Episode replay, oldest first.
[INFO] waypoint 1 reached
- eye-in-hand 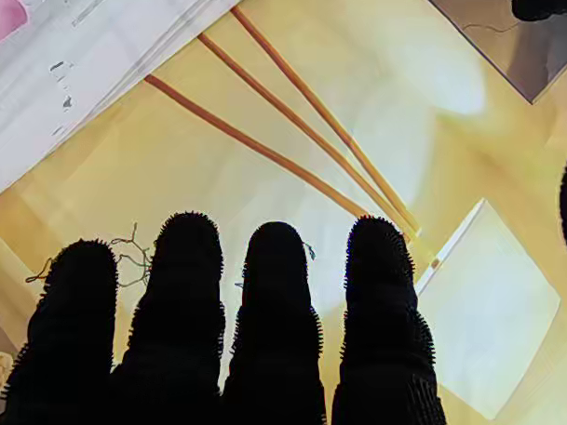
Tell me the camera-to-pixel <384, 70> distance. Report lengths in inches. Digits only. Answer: 26.4
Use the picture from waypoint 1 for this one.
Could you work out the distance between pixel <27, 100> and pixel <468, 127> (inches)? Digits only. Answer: 21.8
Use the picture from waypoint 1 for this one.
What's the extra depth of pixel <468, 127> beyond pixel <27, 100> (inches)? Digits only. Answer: 13.7
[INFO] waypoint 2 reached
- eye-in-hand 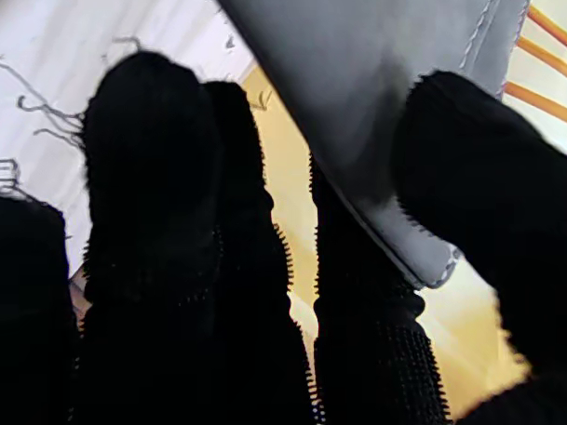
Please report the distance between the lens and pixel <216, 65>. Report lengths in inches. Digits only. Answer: 16.1
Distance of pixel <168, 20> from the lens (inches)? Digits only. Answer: 11.2
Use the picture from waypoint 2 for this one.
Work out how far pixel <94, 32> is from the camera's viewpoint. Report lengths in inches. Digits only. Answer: 9.2
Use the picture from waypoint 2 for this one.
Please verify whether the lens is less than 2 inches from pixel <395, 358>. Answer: no
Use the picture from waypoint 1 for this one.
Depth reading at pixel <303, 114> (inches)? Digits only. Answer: 24.2
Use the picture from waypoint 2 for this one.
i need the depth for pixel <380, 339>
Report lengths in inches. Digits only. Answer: 4.1
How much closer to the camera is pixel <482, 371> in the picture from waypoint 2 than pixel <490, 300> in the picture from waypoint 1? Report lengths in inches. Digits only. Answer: 7.3
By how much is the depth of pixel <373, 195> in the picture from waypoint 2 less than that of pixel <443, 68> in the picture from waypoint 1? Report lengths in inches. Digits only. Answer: 23.9
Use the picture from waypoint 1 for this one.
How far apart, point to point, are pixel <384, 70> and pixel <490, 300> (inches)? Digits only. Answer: 12.5
